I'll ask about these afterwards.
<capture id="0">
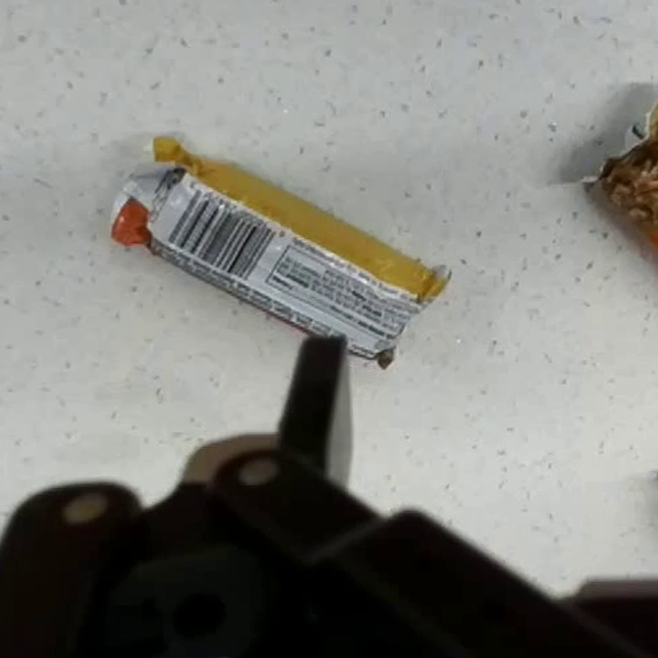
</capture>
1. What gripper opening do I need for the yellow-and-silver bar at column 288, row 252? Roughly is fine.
About 4 centimeters.
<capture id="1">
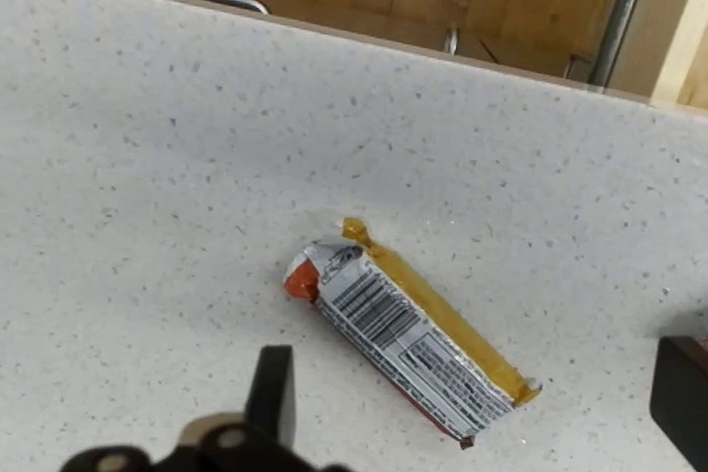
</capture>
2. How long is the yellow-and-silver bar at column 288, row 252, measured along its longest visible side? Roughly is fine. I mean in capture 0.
It's about 12 centimeters long.
